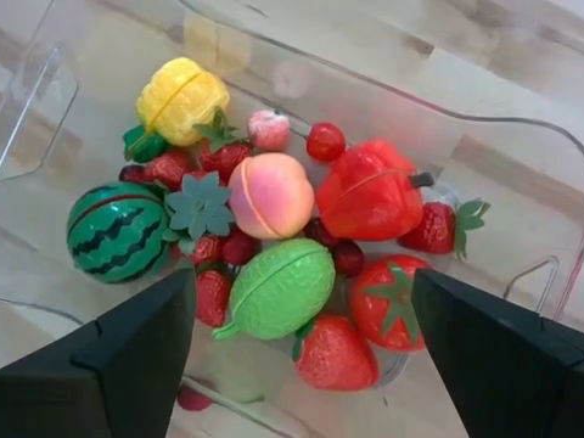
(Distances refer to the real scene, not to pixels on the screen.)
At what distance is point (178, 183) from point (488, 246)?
0.203 metres

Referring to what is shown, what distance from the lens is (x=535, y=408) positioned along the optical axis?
0.067 m

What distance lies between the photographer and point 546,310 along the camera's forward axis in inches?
10.01

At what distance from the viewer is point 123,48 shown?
0.292 meters

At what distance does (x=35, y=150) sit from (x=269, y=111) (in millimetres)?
183

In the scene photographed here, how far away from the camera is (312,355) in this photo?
22.3 cm

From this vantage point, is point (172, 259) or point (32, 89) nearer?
point (172, 259)

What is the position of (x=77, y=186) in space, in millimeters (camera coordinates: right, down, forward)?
(-159, -24, 287)

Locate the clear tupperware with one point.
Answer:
(34, 100)

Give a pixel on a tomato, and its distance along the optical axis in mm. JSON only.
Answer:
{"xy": [392, 299], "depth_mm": 214}

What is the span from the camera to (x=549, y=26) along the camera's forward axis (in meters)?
0.266

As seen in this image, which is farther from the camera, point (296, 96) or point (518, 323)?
point (296, 96)

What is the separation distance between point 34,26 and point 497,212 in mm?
367

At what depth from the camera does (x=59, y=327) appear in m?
0.281

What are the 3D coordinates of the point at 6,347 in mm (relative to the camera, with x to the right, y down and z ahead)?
(-211, 95, 283)

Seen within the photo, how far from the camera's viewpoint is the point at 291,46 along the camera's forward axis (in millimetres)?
281

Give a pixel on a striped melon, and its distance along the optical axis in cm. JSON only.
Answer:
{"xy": [118, 231], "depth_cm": 21.8}

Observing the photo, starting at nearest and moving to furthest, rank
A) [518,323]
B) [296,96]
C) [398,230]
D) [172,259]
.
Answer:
[518,323] → [398,230] → [172,259] → [296,96]

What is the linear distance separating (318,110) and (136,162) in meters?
0.129

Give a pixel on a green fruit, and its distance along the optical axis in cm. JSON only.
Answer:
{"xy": [282, 288], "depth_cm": 22.4}

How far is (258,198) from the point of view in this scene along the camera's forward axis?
0.229 m
